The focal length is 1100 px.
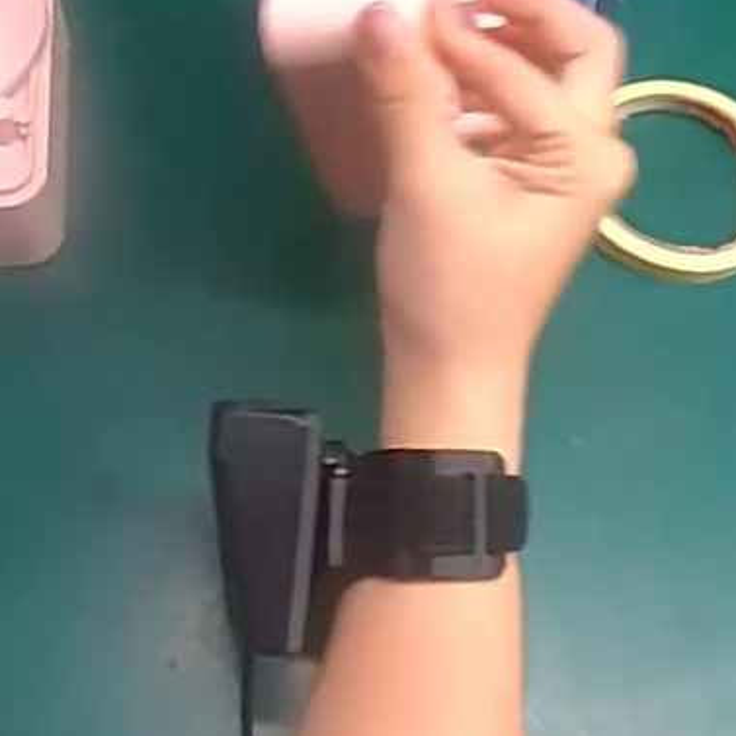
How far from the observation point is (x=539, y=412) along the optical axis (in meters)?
0.415

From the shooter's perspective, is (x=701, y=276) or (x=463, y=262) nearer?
(x=463, y=262)

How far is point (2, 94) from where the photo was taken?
389 millimetres

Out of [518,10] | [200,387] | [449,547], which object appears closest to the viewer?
[449,547]

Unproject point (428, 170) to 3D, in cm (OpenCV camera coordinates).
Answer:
(1.6, -5.3, 29.5)

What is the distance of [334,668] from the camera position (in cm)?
30.8

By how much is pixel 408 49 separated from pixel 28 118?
0.557 ft

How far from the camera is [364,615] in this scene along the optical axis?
0.307 m

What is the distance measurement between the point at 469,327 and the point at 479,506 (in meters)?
0.049

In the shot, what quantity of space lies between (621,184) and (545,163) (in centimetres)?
2.4

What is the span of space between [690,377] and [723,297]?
38 millimetres

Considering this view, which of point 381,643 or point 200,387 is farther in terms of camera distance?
point 200,387

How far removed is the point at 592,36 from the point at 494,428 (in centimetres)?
12.2

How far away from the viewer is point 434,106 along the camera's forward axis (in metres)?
0.295

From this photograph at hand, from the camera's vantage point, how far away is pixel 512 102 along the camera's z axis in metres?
0.306

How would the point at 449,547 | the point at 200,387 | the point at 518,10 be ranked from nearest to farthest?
the point at 449,547, the point at 518,10, the point at 200,387

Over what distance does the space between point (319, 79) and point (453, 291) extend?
0.091m

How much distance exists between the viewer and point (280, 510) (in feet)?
1.011

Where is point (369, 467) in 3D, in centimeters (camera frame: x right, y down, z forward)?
(0.0, 2.8, 31.5)

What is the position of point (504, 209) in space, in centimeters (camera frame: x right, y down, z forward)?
(3.7, -4.3, 30.0)

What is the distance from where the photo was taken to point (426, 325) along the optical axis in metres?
0.303

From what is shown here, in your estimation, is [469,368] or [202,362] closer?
[469,368]
